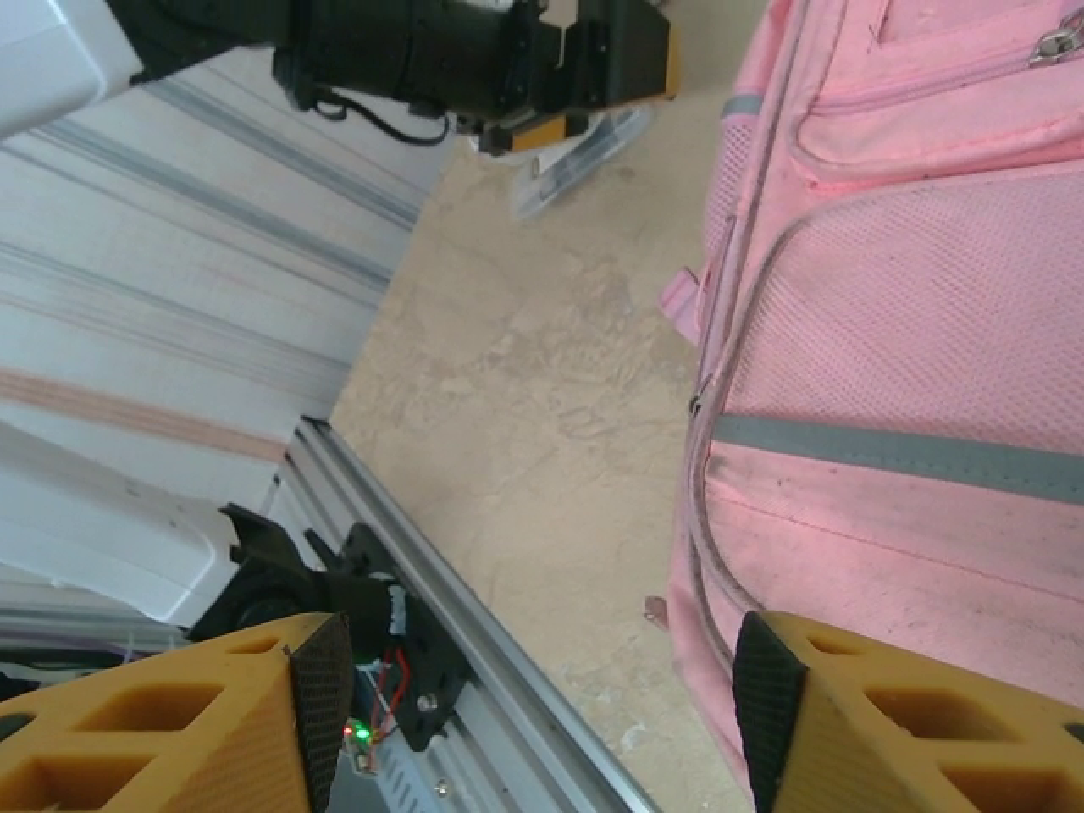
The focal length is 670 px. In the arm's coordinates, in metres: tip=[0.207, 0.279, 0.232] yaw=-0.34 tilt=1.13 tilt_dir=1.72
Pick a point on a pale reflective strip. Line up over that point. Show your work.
Pale reflective strip: pixel (898, 454)
Where the gripper would land: (986, 692)
Gap right in the image ≈ 0.018 m, ignoring height (the point only appears left of the landing spot because of the viewpoint)
Gap up in the image ≈ 0.057 m
Image right, in the arm's axes = (cos(yaw), sin(yaw)) = (cos(-0.34), sin(-0.34)) = (0.943, -0.333)
Image up, in the arm's axes = (-sin(yaw), cos(yaw)) = (0.333, 0.943)
Move = gap right · image right + gap up · image up = 0.018 · (0.943, -0.333) + 0.057 · (0.333, 0.943) = (0.036, 0.048) m
Goal = tip + move = (0.207, 0.279) + (0.036, 0.048) = (0.243, 0.327) m
Distance to move = √(0.036² + 0.048²) = 0.060 m
Lined up before the move (within 0.02 m)? 0.060 ≥ 0.02, so no
